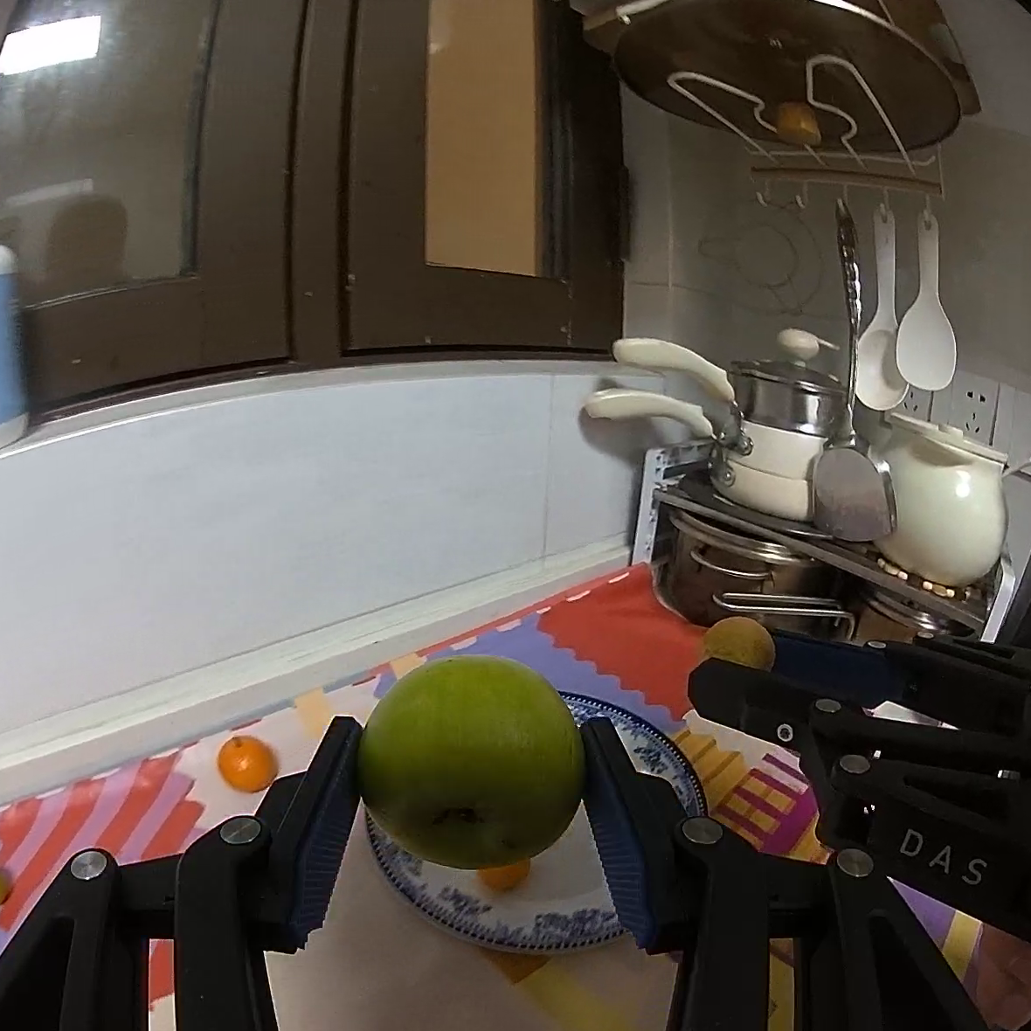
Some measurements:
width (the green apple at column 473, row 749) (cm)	4
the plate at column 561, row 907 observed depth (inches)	10
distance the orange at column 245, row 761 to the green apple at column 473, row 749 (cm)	29
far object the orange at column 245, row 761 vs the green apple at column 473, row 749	orange
